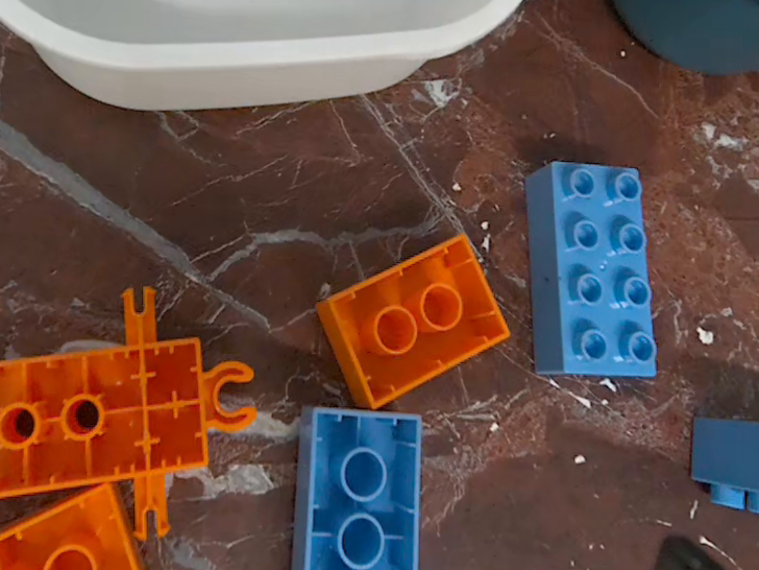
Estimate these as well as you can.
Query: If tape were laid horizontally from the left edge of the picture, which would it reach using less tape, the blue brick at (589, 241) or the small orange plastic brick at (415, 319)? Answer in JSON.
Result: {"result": "the small orange plastic brick"}
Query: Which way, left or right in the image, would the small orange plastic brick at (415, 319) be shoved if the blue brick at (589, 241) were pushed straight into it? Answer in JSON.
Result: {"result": "left"}
